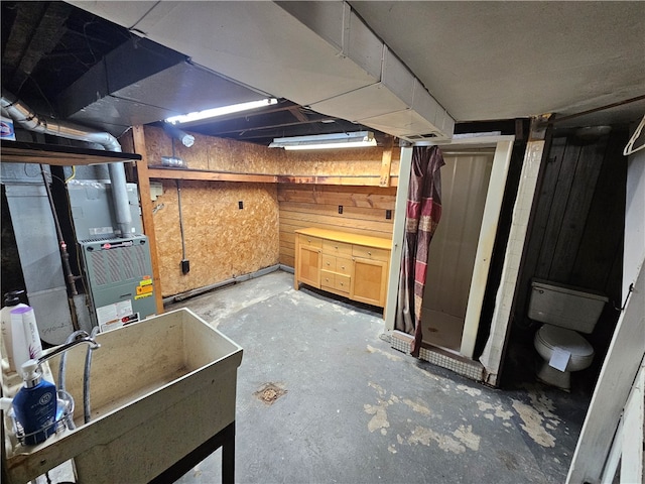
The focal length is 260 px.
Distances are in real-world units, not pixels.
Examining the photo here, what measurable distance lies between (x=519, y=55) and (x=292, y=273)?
4.04 metres

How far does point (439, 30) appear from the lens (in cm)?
88

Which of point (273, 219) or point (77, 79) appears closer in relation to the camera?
point (77, 79)

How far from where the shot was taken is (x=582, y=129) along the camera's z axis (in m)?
2.15

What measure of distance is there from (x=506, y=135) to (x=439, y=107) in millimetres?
636

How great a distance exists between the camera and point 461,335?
265 centimetres

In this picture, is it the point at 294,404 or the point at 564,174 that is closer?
the point at 294,404

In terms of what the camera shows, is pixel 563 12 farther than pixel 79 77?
No

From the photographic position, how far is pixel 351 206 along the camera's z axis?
3.77 meters

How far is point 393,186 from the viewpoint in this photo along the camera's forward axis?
10.6 feet

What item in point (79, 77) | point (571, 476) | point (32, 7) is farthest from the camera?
point (79, 77)

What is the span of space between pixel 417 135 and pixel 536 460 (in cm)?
222

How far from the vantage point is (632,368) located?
111cm

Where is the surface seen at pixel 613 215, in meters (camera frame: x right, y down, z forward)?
(2.44, -0.22, 2.14)

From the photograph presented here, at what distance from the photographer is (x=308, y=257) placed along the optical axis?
3.66 meters

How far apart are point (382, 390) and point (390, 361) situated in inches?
15.1

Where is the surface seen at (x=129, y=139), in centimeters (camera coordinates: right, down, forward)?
(-192, -102, 254)

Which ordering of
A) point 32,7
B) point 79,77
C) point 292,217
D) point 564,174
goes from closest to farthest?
1. point 32,7
2. point 79,77
3. point 564,174
4. point 292,217

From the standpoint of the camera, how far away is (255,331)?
278 centimetres

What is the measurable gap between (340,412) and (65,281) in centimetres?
247

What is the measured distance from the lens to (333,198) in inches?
155

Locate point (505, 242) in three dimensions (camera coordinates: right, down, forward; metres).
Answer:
(1.42, 0.00, 1.99)

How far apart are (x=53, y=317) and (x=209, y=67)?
2486 mm
